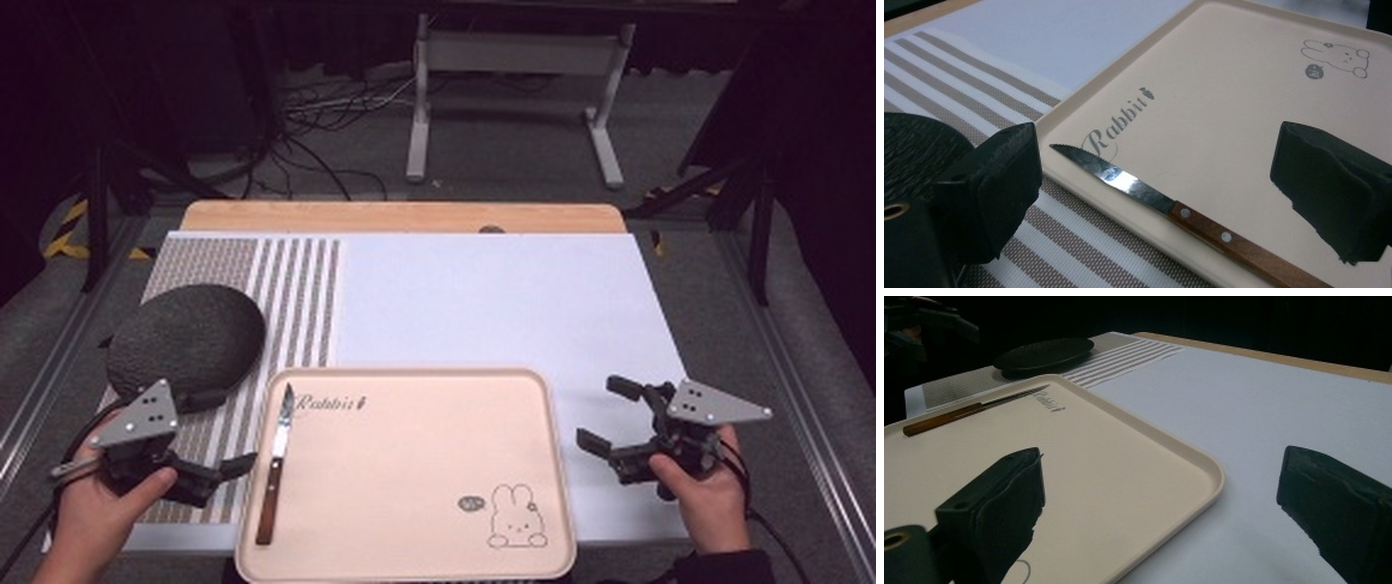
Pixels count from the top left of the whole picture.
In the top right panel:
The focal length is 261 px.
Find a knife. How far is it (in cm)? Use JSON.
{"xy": [1165, 203], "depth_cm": 17.9}
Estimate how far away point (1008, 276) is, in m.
0.151
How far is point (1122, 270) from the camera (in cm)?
15.5
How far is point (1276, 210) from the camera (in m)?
0.180
